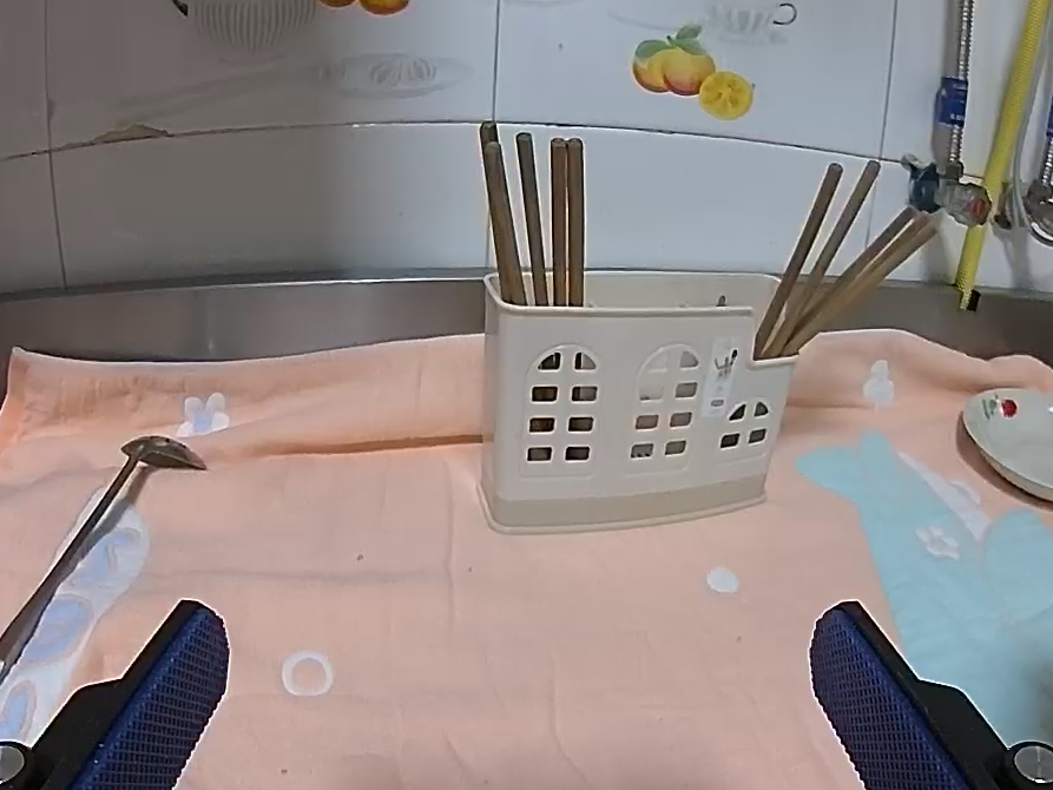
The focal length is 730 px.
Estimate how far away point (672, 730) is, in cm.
30.0
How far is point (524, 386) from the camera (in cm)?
39.3
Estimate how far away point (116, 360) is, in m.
0.48
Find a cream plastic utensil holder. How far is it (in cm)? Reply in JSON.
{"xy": [632, 405], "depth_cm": 40.7}
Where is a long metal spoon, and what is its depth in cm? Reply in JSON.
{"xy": [155, 447], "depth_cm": 42.8}
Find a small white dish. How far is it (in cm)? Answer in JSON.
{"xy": [1052, 447], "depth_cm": 52.9}
